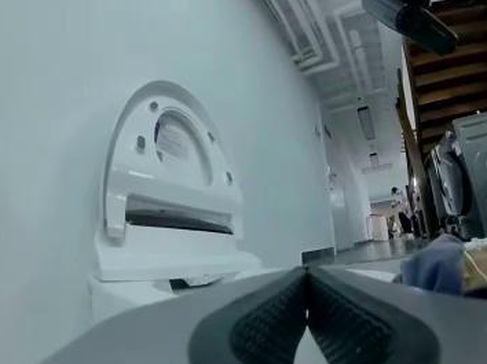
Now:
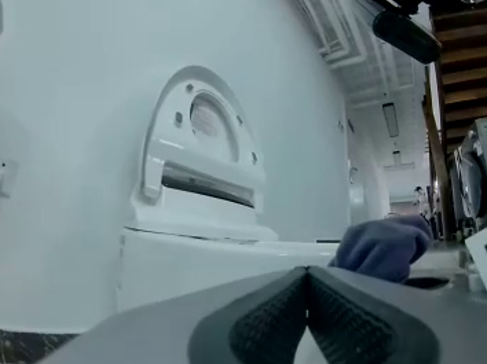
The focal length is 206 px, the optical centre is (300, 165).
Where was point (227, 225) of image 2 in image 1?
[204, 260]
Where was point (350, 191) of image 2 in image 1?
[330, 197]
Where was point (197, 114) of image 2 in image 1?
[164, 134]
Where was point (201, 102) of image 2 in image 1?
[168, 120]
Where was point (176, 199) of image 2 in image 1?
[144, 237]
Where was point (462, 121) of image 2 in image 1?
[437, 120]
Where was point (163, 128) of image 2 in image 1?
[123, 156]
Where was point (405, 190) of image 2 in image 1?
[383, 190]
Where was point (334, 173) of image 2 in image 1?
[314, 182]
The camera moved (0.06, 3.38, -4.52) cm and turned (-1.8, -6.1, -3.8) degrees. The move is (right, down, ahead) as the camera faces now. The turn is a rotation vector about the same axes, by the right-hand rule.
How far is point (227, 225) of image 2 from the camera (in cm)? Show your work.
Same point in image 1: (204, 260)
Lens distortion: too large to triangulate
Estimated depth ~ 46.9 cm
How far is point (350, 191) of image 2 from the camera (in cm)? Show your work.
Same point in image 1: (330, 197)
Lens distortion: small
Corrected for the turn = (330, 197) rotated by (1.8, 6.1, 3.8) degrees = (351, 194)
Shift in y = 194 - 191 = 3 px, too small to triangulate
Estimated depth ~ 254.5 cm
